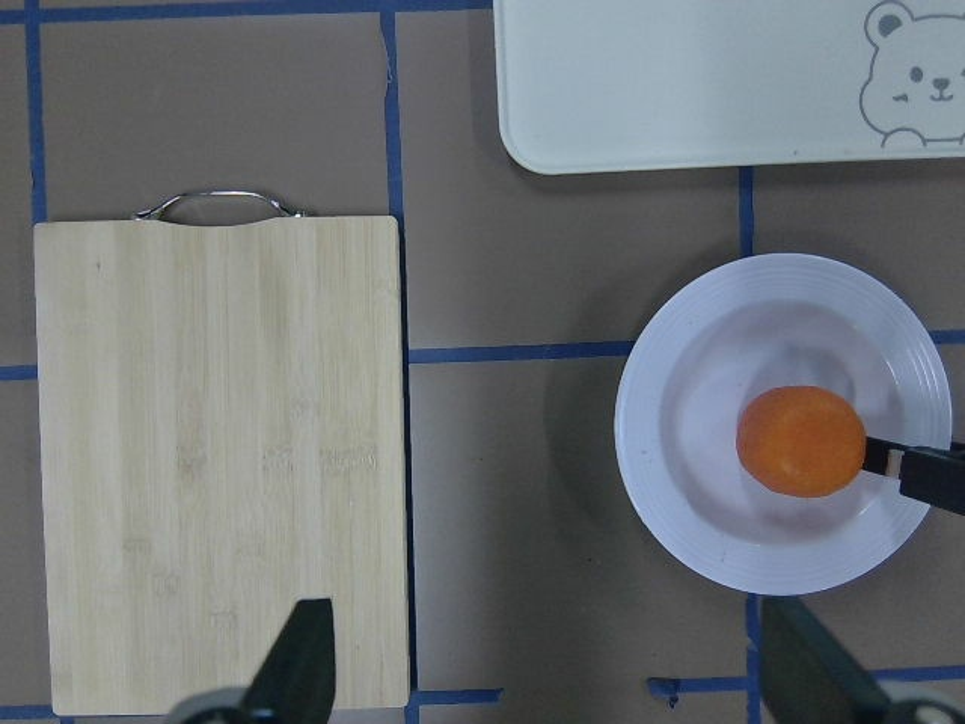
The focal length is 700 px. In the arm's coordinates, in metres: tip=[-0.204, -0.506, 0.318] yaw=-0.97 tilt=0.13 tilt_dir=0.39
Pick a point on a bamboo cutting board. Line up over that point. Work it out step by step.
Bamboo cutting board: at (219, 362)
Going straight down, the gripper lands at: (496, 454)
Offset right in the picture: about -0.186 m
Offset up in the picture: about 0.067 m
Picture right, in the arm's axes = (cos(yaw), sin(yaw)) = (cos(-0.97), sin(-0.97)) = (0.565, -0.825)
Picture up, in the arm's axes = (-sin(yaw), cos(yaw)) = (0.825, 0.565)
Move = offset right * picture right + offset up * picture up = -0.186 * (0.565, -0.825) + 0.067 * (0.825, 0.565) = (-0.050, 0.191) m
New position = tip + move = (-0.204, -0.506) + (-0.050, 0.191) = (-0.254, -0.315) m
Distance to move = sqrt((-0.050)^2 + 0.191^2) = 0.197 m
Lined up before the move (within 0.02 m)? 0.197 >= 0.02, so no
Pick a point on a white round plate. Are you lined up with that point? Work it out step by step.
White round plate: at (772, 320)
Going straight down, the gripper lands at: (496, 454)
Offset right in the picture: about 0.186 m
Offset up in the picture: about 0.088 m
Picture right, in the arm's axes = (cos(yaw), sin(yaw)) = (cos(-0.97), sin(-0.97)) = (0.565, -0.825)
Picture up, in the arm's axes = (-sin(yaw), cos(yaw)) = (0.825, 0.565)
Move = offset right * picture right + offset up * picture up = 0.186 * (0.565, -0.825) + 0.088 * (0.825, 0.565) = (0.178, -0.104) m
New position = tip + move = (-0.204, -0.506) + (0.178, -0.104) = (-0.026, -0.610) m
Distance to move = sqrt(0.178^2 + (-0.104)^2) = 0.206 m
Lined up (within 0.02 m)? 0.206 >= 0.02, so no
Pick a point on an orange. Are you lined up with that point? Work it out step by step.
Orange: at (802, 438)
Going straight down, the gripper lands at: (496, 454)
Offset right in the picture: about 0.182 m
Offset up in the picture: about 0.014 m
Picture right, in the arm's axes = (cos(yaw), sin(yaw)) = (cos(-0.97), sin(-0.97)) = (0.565, -0.825)
Picture up, in the arm's axes = (-sin(yaw), cos(yaw)) = (0.825, 0.565)
Move = offset right * picture right + offset up * picture up = 0.182 * (0.565, -0.825) + 0.014 * (0.825, 0.565) = (0.114, -0.142) m
New position = tip + move = (-0.204, -0.506) + (0.114, -0.142) = (-0.090, -0.648) m
Distance to move = sqrt(0.114^2 + (-0.142)^2) = 0.182 m
Lined up (within 0.02 m)? 0.182 >= 0.02, so no
